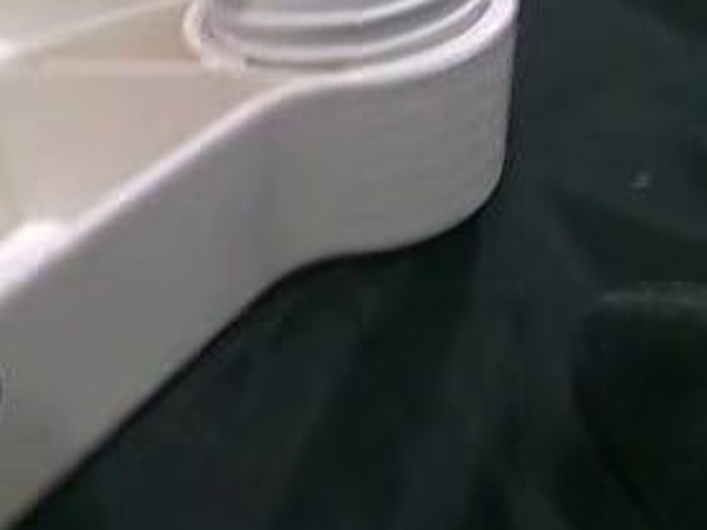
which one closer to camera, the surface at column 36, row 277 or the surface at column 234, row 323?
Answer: surface at column 36, row 277
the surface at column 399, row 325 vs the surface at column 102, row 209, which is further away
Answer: surface at column 399, row 325
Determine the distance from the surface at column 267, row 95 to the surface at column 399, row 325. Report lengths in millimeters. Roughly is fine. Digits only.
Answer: 41
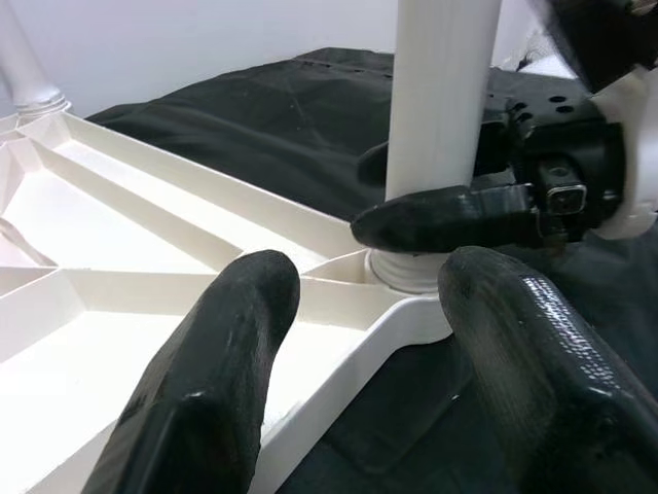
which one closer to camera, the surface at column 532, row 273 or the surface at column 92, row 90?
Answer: surface at column 532, row 273
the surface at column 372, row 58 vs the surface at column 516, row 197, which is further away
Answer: surface at column 372, row 58
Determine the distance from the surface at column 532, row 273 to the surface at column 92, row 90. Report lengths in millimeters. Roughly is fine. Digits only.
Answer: 522
